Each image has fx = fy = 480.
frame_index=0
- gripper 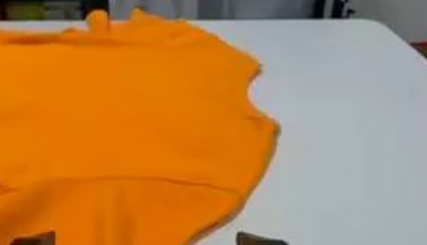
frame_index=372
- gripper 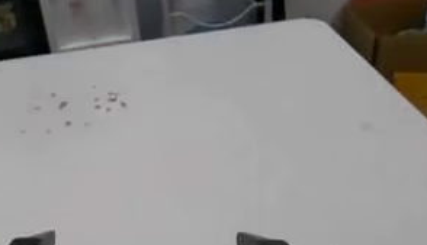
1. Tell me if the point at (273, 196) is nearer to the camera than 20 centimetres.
No
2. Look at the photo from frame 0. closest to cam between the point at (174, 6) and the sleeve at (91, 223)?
The sleeve at (91, 223)
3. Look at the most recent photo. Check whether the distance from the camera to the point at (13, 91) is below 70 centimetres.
Yes
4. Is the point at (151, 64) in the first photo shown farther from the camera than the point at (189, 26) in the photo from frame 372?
No
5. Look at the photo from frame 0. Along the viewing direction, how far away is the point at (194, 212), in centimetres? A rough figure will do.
32 centimetres
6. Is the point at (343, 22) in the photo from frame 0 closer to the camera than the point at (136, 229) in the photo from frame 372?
No
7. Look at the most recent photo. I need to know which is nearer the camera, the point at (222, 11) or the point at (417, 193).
The point at (417, 193)
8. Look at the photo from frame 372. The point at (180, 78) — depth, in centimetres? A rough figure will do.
54 centimetres
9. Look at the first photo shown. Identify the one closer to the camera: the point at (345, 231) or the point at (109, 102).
The point at (345, 231)
